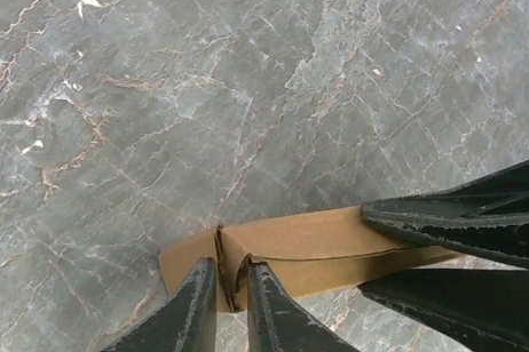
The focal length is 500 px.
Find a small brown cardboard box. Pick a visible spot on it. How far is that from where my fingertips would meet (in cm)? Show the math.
Where the fingertips would meet: pixel (230, 270), depth ≈ 14.9 cm
Small brown cardboard box: pixel (324, 253), depth ≈ 15.0 cm
Forward = object depth - fingertip depth = 15.0 - 14.9 = 0.1 cm
Right of the fingertips ≈ 2.8 cm
Down from the fingertips ≈ -0.5 cm
Total distance = sqrt(forward^2 + right^2 + down^2) = sqrt(0.1^2 + 2.8^2 + (-0.5)^2) = 2.8 cm
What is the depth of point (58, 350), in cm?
20.8
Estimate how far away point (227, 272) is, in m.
0.15
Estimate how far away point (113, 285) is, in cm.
21.9
